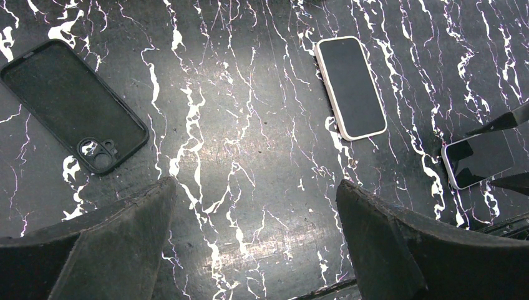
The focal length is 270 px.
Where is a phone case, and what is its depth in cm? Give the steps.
Position in the image: (71, 103)
Edge pixels: (24, 54), (127, 157)
Apparent size = √((127 - 24)² + (157 - 54)²) = 146 px
True size ≈ 15.4 cm
Depth = focal length · true size / apparent size = 270 · 15.4 / 146 = 28.5 cm
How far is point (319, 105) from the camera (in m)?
0.38
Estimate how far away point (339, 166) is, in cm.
37.1
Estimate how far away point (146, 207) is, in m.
0.11
